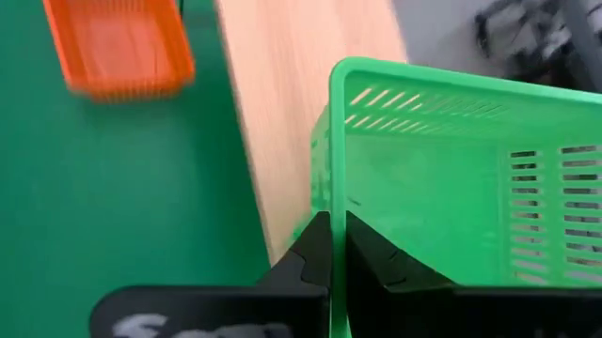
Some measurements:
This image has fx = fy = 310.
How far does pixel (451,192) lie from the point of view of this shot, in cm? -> 19.7
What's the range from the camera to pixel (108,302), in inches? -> 1.4
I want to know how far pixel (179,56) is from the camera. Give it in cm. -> 33.2
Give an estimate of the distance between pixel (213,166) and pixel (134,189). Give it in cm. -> 8.7
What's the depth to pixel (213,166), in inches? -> 14.2
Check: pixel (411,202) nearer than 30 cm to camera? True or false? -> True.
